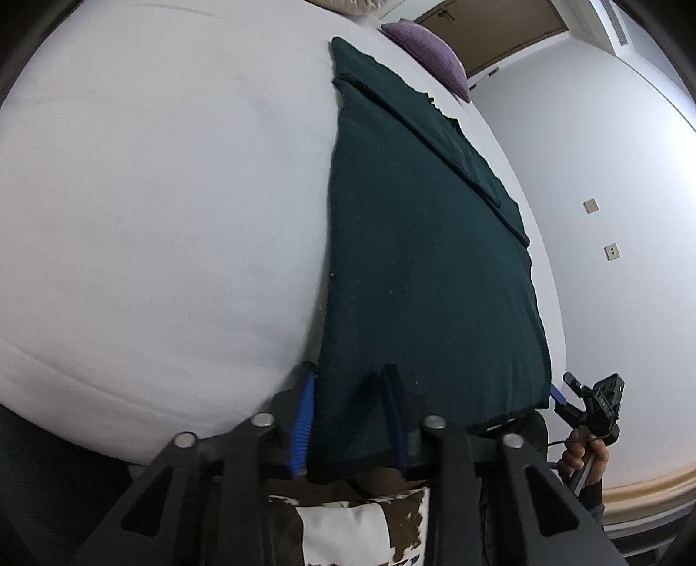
the spot at (404,210) depth	19 cm
the spot at (546,137) depth value	129 cm
nearest to cam (the spot at (523,109)|the spot at (534,365))	The spot at (534,365)
additional distance the spot at (570,243) beyond the spot at (354,396)	104 cm
the spot at (222,449) depth from viewpoint	6 cm
